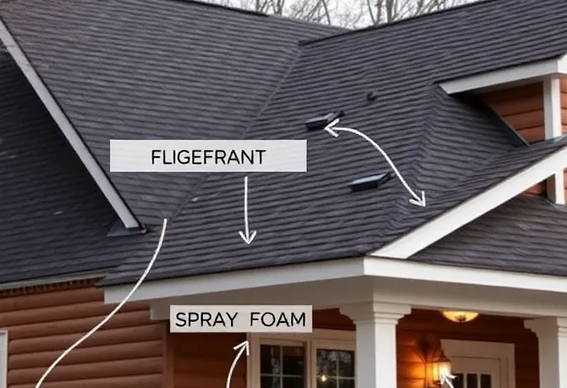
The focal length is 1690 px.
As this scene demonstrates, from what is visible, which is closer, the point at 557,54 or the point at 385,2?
the point at 557,54

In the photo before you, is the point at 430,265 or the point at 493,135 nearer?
the point at 430,265

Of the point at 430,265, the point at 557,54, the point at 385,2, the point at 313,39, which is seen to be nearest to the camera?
the point at 430,265

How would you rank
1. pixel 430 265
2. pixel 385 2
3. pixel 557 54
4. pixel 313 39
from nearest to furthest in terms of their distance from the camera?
pixel 430 265, pixel 557 54, pixel 313 39, pixel 385 2

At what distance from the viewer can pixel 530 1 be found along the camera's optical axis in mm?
18376

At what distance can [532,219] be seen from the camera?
1572 cm

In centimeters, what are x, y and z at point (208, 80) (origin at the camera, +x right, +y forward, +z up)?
(-87, 1979, 132)

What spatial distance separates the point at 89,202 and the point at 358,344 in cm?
467

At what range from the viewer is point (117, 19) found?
20456 mm

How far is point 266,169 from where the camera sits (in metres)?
16.7

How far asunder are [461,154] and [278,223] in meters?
2.04

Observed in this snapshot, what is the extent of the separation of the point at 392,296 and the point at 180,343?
2502 millimetres

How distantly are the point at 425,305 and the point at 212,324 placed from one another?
191 centimetres

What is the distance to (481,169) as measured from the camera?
15790mm

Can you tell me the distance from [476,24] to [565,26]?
1584 millimetres

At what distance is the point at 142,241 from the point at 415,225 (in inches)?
141

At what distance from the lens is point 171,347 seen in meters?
15.7

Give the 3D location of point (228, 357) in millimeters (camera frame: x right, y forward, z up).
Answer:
(-525, 16073, -1551)

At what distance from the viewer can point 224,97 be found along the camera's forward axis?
64.1ft

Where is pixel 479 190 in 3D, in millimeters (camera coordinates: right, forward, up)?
(1699, 14652, 34)

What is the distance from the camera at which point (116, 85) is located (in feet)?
61.7

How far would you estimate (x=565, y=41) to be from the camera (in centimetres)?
1665

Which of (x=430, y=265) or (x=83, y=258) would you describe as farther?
(x=83, y=258)
